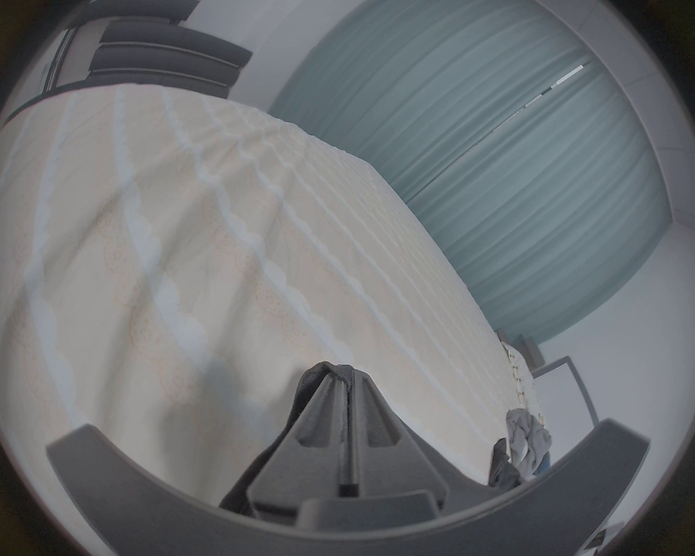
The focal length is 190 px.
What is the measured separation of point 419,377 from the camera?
203mm

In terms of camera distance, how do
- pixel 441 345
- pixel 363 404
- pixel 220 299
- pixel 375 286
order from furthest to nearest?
1. pixel 441 345
2. pixel 375 286
3. pixel 220 299
4. pixel 363 404

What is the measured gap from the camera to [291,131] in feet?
1.294

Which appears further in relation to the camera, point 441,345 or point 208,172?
point 441,345

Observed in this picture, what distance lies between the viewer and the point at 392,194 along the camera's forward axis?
85.8 cm

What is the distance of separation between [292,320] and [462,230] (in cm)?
138.0

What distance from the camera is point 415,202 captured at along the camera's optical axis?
48.41 inches

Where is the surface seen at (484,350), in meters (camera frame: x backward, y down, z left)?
(-0.550, 0.259, -0.496)

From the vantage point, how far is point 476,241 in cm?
114.3

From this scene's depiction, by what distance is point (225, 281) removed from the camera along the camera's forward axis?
111 millimetres

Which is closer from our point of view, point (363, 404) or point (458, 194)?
point (363, 404)

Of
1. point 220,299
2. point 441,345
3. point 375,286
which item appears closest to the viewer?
point 220,299

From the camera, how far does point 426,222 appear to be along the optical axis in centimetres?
124.5

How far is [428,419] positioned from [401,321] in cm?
12.7

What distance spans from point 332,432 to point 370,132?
5.316 ft

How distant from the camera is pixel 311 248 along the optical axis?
196 millimetres

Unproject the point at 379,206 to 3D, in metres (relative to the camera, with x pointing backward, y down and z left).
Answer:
(-0.521, -0.208, -0.096)

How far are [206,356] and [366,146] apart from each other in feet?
5.149

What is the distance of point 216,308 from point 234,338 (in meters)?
0.021

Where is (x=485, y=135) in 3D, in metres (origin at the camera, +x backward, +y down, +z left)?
(-0.859, -0.943, -0.917)

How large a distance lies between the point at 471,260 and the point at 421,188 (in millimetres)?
629

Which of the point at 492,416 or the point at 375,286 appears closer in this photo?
the point at 375,286

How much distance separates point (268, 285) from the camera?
0.443ft
